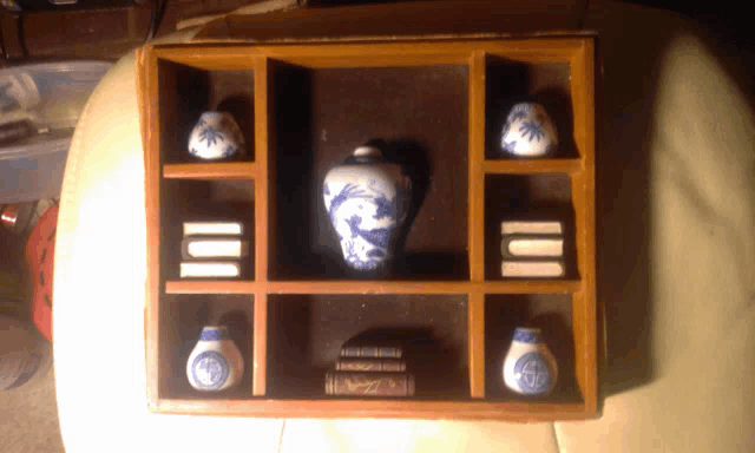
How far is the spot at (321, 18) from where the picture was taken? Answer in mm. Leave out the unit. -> 535
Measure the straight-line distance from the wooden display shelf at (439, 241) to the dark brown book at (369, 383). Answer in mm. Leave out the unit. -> 95
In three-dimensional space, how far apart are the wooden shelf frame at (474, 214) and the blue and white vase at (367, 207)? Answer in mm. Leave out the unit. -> 59
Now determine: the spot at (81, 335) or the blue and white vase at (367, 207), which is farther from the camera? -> spot at (81, 335)
